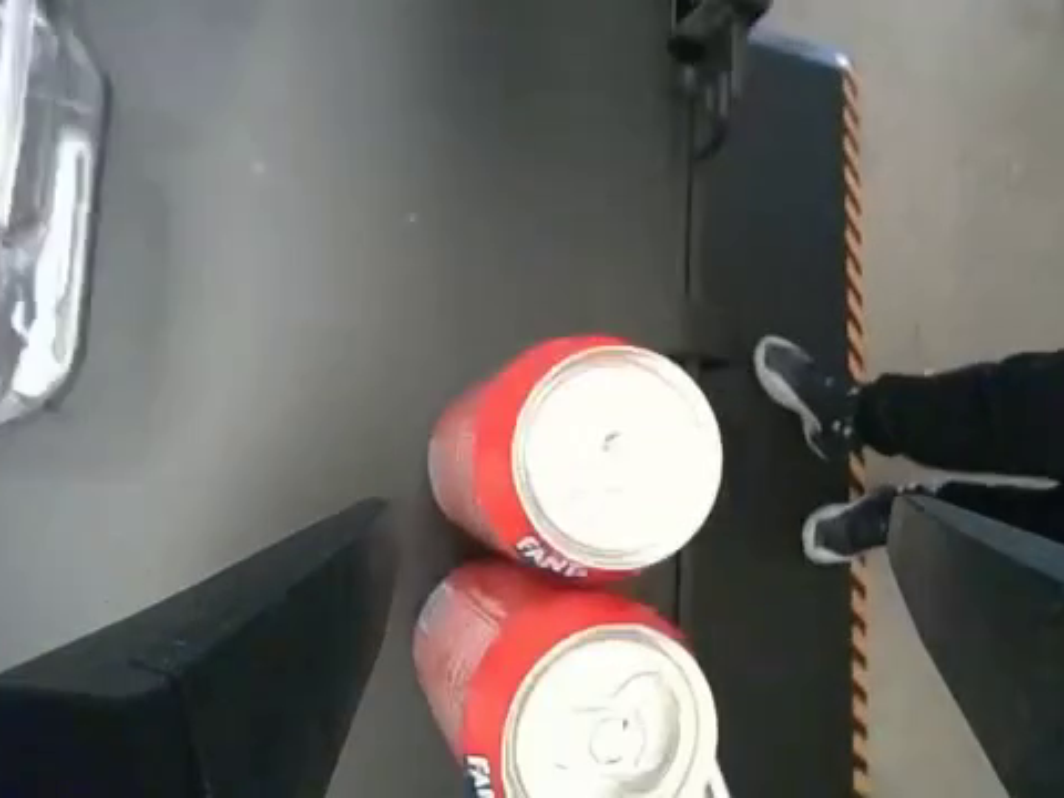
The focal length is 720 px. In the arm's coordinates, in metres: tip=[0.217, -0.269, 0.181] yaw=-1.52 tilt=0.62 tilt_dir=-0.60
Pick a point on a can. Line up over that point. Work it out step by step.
Can: pixel (577, 444)
Going straight down, the gripper lands at: (519, 522)
Error right in the picture ≈ 0.013 m
Error up in the picture ≈ 0.017 m
Picture right, in the arm's axes = (cos(yaw), sin(yaw)) = (cos(-1.52), sin(-1.52)) = (0.051, -0.999)
Picture up, in the arm's axes = (-sin(yaw), cos(yaw)) = (0.999, 0.051)
Move = error right × picture right + error up × picture up = 0.013 × (0.051, -0.999) + 0.017 × (0.999, 0.051) = (0.018, -0.012) m
Goal = tip + move = (0.217, -0.269) + (0.018, -0.012) = (0.235, -0.281) m
Length of the move = √(0.018² + (-0.012)²) = 0.022 m
Lined up before the move (within 0.02 m)? 0.022 ≥ 0.02, so no
